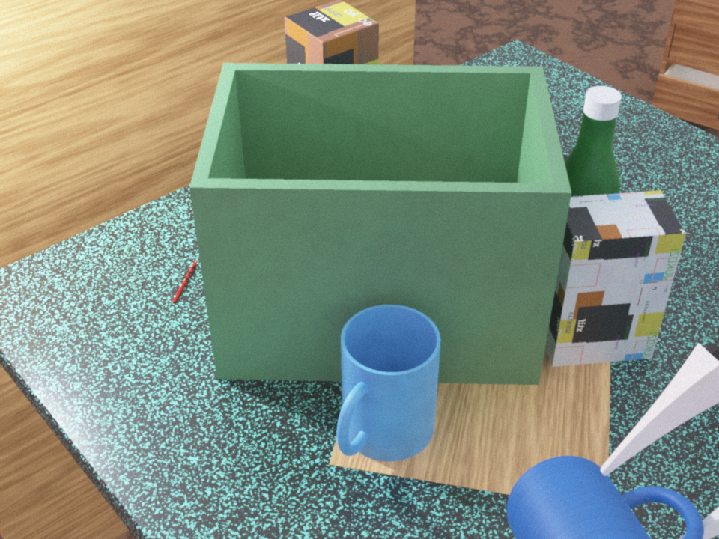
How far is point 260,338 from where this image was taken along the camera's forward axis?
0.884m

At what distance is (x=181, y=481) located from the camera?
831 mm

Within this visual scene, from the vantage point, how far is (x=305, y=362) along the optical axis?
90.3 cm

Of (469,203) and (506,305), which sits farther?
(506,305)

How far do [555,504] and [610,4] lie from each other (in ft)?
10.210

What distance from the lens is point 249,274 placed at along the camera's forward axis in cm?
83.5

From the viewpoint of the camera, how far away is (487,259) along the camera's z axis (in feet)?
2.678

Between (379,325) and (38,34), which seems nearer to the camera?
(379,325)

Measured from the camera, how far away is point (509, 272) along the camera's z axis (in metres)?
0.825

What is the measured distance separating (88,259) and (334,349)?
324 millimetres

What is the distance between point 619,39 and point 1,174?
8.047 feet

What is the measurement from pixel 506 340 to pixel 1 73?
0.705 m

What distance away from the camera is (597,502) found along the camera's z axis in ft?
1.935

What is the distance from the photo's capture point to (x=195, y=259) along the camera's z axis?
3.455ft

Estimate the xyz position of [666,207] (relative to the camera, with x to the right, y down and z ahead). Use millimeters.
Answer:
(270, -54, 865)

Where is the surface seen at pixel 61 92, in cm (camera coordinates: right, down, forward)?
(-37.8, -22.5, 124.9)
